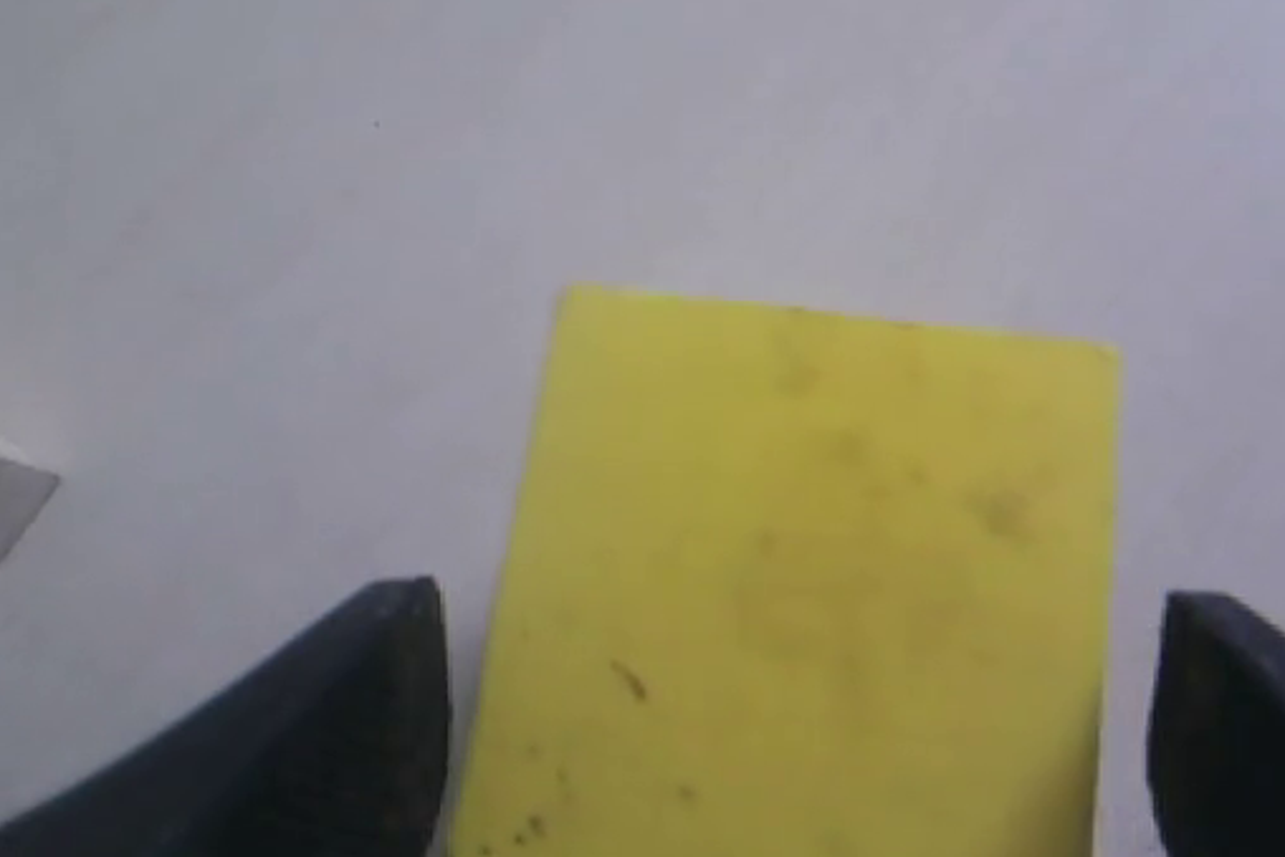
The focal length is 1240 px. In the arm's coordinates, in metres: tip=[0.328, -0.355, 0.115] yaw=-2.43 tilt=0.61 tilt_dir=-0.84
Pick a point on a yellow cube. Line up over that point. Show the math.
Yellow cube: pixel (790, 706)
Going straight down, the gripper lands at: (817, 677)
Error right in the image ~ -0.003 m
Error up in the image ~ -0.003 m
Image right, in the arm's axes = (cos(yaw), sin(yaw)) = (cos(-2.43), sin(-2.43)) = (-0.757, -0.653)
Image up, in the arm's axes = (-sin(yaw), cos(yaw)) = (0.653, -0.757)
Move = error right * image right + error up * image up = -0.003 * (-0.757, -0.653) + (-0.003) * (0.653, -0.757) = (0.000, 0.004) m
Target = tip + move = (0.328, -0.355) + (0.000, 0.004) = (0.328, -0.351) m
Length of the move = sqrt(0.000**2 + 0.004**2) = 0.004 m
Lined up to begin with (within 0.02 m)? 0.004 < 0.02, so yes
